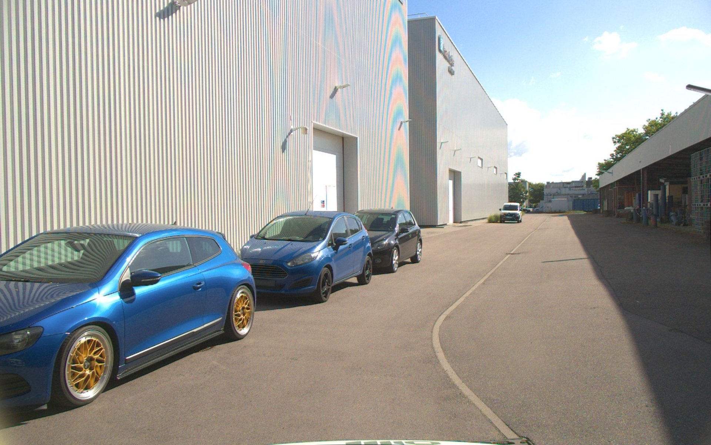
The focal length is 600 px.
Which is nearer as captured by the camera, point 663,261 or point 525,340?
point 525,340

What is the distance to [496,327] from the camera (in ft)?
25.8

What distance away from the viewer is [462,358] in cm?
646

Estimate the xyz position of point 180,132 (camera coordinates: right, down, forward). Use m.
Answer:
(-4.25, -1.94, 14.06)

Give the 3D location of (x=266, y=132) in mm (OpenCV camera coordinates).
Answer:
(-2880, -2497, 18225)

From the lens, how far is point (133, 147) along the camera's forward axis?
12.5 m

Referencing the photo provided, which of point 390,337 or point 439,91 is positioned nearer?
point 390,337

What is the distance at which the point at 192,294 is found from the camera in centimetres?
624

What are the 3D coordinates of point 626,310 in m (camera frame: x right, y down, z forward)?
(3.64, 1.20, 8.21)

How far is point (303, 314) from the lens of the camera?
8.85 metres

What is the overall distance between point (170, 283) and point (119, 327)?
33.6 inches

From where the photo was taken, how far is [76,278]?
5.15 metres

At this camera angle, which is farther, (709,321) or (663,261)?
(663,261)

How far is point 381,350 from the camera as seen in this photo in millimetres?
6747

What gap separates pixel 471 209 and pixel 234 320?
5441 centimetres

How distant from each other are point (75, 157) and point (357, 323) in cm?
643

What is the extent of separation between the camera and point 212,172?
50.2ft

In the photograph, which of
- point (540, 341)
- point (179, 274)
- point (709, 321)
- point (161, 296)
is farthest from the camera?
point (709, 321)

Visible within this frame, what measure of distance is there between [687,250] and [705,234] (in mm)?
3952

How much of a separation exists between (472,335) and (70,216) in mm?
7647

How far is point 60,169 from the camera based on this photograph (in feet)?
35.0

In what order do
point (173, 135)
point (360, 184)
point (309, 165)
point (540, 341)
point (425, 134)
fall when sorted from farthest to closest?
point (425, 134), point (360, 184), point (309, 165), point (173, 135), point (540, 341)

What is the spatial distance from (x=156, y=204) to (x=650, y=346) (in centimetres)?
1039
